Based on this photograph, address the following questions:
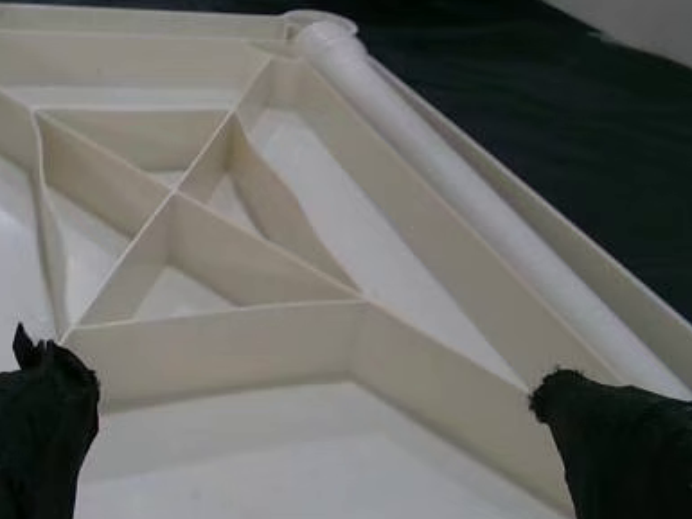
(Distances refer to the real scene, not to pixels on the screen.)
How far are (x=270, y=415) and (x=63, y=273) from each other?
10.2 centimetres

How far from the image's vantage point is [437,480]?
237 mm

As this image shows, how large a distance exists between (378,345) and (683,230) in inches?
10.28

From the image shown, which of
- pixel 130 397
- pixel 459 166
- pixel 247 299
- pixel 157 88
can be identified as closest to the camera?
pixel 130 397

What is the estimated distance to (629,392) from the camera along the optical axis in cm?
9.3

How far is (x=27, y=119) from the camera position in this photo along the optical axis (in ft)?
1.122

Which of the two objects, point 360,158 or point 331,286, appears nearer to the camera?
point 331,286

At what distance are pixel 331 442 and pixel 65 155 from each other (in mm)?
189

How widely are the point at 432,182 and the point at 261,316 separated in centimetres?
14.8

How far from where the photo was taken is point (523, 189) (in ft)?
1.155

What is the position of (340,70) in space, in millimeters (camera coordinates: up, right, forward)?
(115, -4, 457)

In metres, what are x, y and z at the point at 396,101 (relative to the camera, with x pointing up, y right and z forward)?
(0.089, 0.028, 0.426)

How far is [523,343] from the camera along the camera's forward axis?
0.294 meters

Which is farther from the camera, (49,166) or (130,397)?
(49,166)

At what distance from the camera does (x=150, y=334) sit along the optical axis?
0.767 feet

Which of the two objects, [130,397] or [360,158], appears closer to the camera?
[130,397]

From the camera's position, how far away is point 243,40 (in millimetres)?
488

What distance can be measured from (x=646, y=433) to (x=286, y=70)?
1.377 feet

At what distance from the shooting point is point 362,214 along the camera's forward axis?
1.204ft

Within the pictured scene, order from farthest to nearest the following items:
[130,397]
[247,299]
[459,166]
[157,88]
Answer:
[157,88]
[459,166]
[247,299]
[130,397]

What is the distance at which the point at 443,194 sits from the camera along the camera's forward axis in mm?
358

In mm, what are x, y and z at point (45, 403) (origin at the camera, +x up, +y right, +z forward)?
(-17, -36, 84)

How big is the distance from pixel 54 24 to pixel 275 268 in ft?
0.920
